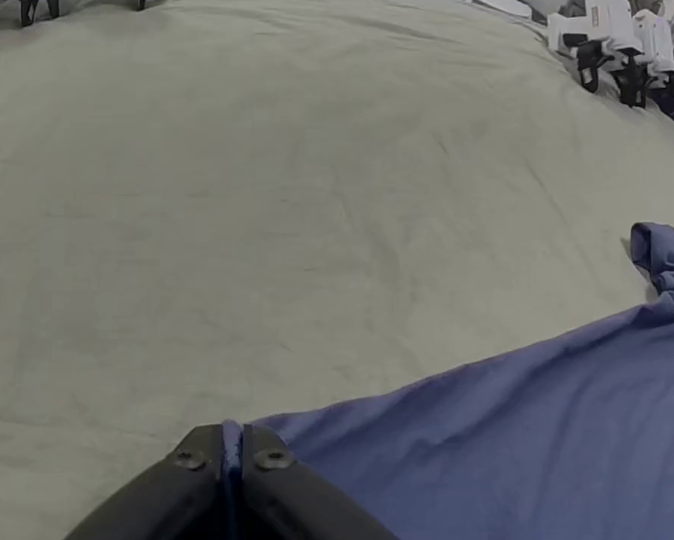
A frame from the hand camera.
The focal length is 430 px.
(1) what is distance of pixel x=270, y=41 to the camera
A) 435 millimeters
B) 205 millimeters
C) 96 millimeters
Solution: A)
(2) between pixel x=144, y=490 and pixel x=592, y=205 which is further from camera
A) pixel x=592, y=205
B) pixel x=144, y=490
Solution: A)
(3) I'm wondering how far pixel x=353, y=129 is from pixel x=270, y=41.
A) 184 millimeters
B) 92 millimeters
Solution: A)
